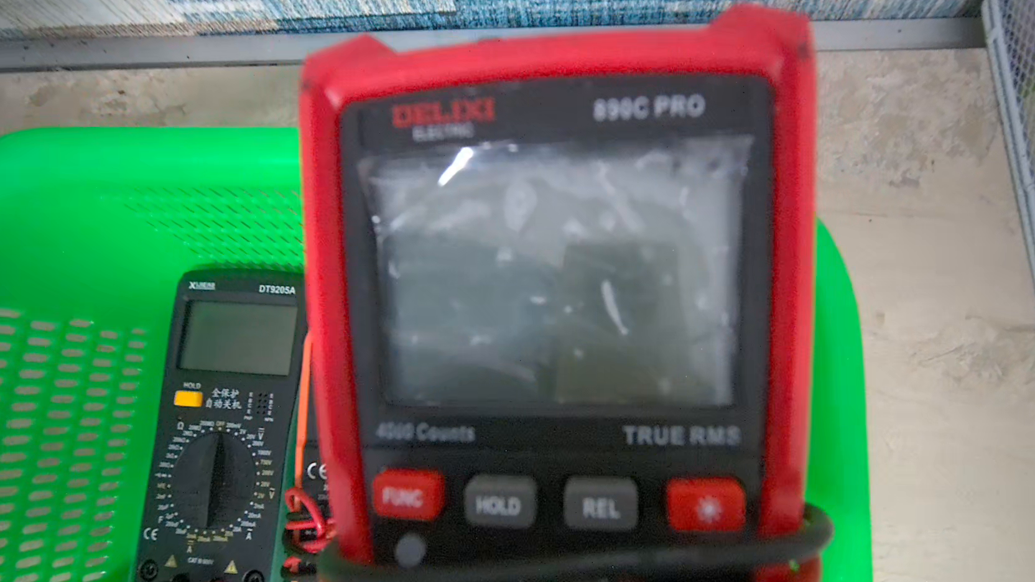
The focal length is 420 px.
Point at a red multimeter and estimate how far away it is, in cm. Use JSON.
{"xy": [558, 196], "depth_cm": 6.6}
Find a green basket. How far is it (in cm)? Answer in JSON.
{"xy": [111, 209], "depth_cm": 19.3}
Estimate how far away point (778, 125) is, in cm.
6.2
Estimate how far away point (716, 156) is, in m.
0.06
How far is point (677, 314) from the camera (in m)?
0.07
